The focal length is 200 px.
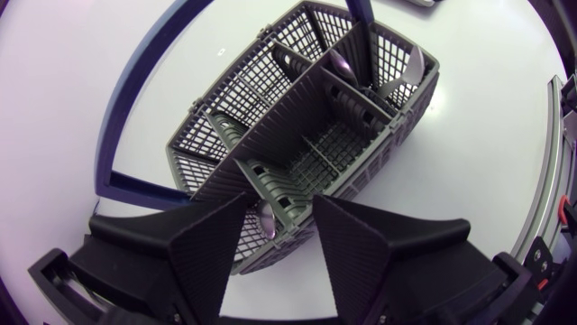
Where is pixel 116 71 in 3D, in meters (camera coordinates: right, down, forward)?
(-0.486, -0.225, 0.433)

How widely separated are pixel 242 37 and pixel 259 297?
0.463 meters

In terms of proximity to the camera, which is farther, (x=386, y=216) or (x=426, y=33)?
(x=426, y=33)

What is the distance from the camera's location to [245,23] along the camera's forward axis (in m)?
0.388

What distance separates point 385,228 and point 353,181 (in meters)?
0.077

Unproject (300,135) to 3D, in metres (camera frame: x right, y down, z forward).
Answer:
(0.021, -0.012, 0.209)

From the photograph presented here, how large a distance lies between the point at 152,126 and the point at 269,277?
0.433 metres

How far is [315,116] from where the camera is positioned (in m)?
0.201

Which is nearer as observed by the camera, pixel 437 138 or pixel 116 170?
pixel 437 138

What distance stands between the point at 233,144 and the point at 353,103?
11.3cm

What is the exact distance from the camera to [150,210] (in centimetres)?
36.6

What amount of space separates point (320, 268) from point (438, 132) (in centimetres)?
21.4

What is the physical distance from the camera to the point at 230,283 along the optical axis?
248 millimetres

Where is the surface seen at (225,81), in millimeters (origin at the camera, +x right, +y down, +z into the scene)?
(-56, -68, 198)

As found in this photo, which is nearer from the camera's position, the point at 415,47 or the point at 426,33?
the point at 415,47

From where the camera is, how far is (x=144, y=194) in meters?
0.115

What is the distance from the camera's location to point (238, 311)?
230mm

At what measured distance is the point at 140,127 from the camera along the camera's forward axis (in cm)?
47.7

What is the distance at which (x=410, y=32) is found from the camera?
0.750ft

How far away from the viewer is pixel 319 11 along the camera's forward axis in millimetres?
171

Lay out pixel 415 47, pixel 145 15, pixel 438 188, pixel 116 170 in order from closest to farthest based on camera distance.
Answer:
1. pixel 415 47
2. pixel 438 188
3. pixel 145 15
4. pixel 116 170

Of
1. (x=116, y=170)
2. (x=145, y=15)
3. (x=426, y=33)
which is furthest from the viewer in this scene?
(x=116, y=170)
